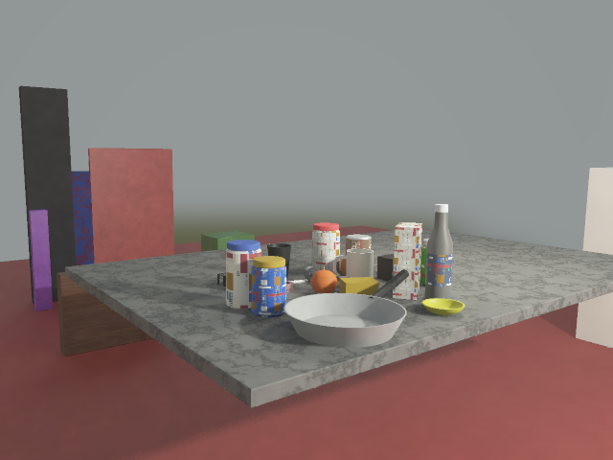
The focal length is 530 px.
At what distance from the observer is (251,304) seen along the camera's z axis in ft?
3.79

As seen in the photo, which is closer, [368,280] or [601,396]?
[368,280]

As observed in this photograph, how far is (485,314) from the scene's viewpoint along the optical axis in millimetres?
1183

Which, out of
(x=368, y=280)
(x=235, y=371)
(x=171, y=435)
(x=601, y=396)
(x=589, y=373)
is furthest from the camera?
(x=589, y=373)

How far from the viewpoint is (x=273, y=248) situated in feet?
4.80

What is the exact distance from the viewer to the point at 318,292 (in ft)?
4.32

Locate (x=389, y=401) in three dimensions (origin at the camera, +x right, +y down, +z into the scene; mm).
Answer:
(335, 696, 2173)

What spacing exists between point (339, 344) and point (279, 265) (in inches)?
9.44

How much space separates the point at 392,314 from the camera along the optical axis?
108.7 centimetres

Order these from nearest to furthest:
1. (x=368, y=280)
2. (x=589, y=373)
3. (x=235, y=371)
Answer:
(x=235, y=371) → (x=368, y=280) → (x=589, y=373)

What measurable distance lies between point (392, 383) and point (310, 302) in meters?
1.36

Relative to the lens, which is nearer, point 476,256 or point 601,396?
point 476,256

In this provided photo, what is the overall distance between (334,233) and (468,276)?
0.41 m

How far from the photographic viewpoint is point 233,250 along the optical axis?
1.17 metres

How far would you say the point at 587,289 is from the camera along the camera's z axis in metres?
1.43

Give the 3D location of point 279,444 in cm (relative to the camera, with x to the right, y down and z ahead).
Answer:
(-9.5, 74.0, 182.3)

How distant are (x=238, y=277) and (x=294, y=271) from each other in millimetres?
439

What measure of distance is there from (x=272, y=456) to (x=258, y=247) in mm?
906

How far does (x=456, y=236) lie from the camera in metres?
2.35

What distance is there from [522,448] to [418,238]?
1041mm

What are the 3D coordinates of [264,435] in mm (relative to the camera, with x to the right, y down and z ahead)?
(-149, 732, 1877)

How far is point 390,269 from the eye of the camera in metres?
1.47
